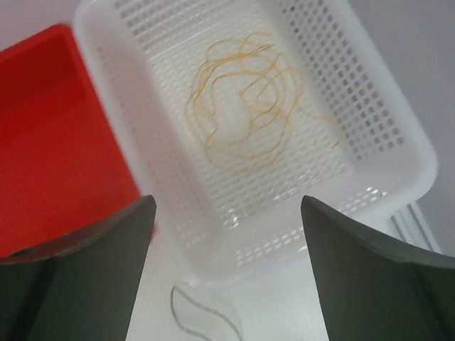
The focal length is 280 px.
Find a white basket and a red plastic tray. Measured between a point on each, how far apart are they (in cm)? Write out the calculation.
White basket: pixel (231, 224), depth ≈ 37.5 cm
Red plastic tray: pixel (65, 177), depth ≈ 40.7 cm
Offset across the image ≈ 25.4 cm
Depth offset = 40.7 - 37.5 = 3.2 cm
Distance = √(offset across the image² + depth offset²) = √(25.4² + 3.2²) = 25.6 cm
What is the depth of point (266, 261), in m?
0.267
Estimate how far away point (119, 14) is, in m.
0.336
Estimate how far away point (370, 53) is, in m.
0.286
